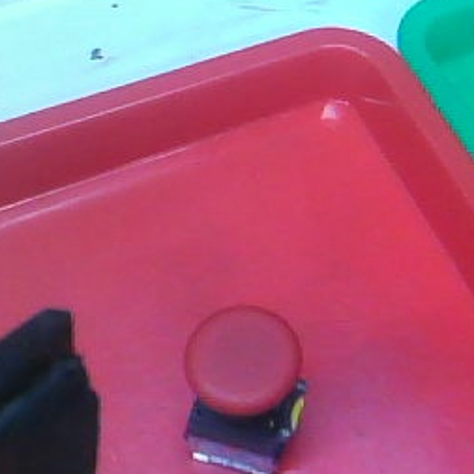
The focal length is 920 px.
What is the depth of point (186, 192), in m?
0.423
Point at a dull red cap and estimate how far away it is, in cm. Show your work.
Location: (244, 351)
Edges: (186, 360), (300, 360)
Apparent span = 300 − 186 = 114 px
True span ≈ 3.7 cm
Depth = focal length × true span ÷ apparent span = 920 × 3.7 ÷ 114 = 29.9 cm
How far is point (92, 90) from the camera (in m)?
0.455
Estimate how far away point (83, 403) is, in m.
0.101
